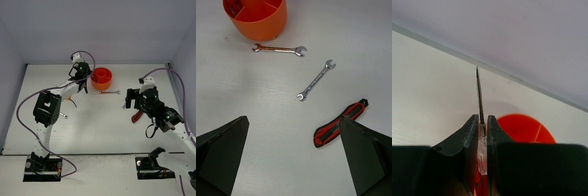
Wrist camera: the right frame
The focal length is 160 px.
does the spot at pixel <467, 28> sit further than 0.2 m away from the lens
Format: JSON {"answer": true}
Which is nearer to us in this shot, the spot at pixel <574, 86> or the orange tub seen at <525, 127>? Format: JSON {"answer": "orange tub seen at <525, 127>"}
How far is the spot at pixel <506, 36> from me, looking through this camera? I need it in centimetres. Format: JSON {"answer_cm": 29.4}
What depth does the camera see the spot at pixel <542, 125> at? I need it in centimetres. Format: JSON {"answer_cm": 24.2}
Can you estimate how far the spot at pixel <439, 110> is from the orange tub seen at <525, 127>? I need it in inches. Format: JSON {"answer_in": 5.8}
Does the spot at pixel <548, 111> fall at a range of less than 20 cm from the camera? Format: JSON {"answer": false}
